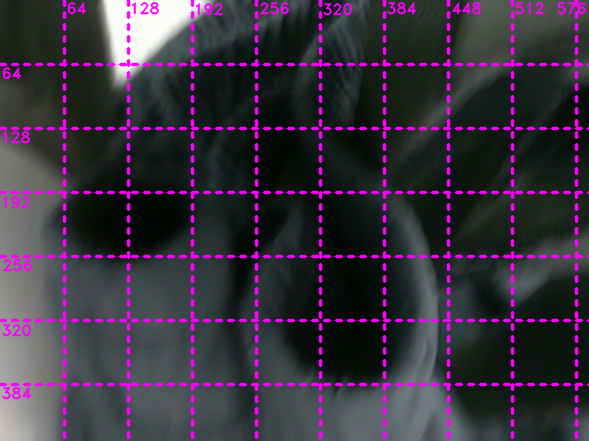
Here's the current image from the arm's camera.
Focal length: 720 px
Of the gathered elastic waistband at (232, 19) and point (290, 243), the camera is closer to point (290, 243).
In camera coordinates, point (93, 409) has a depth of 13.3 centimeters.
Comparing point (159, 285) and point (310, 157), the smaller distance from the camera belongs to point (159, 285).
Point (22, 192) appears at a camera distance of 14.6 centimeters.
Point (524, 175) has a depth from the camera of 14.5 centimeters.
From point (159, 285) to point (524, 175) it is 7.4 centimeters.
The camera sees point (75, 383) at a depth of 13.9 centimeters.
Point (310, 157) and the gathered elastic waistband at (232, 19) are 3.9 centimeters apart.
